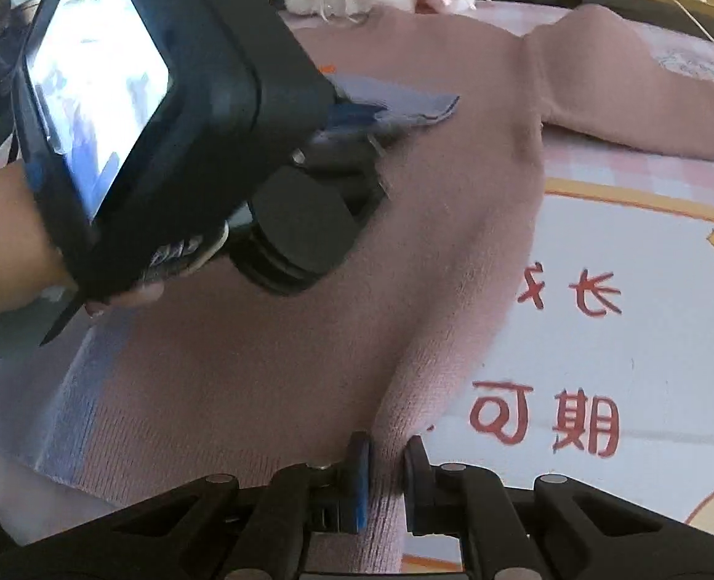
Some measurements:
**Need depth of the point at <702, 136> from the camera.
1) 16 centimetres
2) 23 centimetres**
2

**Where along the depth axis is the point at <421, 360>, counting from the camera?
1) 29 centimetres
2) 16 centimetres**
2

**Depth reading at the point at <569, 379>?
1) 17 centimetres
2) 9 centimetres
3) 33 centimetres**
1

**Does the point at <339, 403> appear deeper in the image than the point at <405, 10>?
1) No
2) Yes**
1

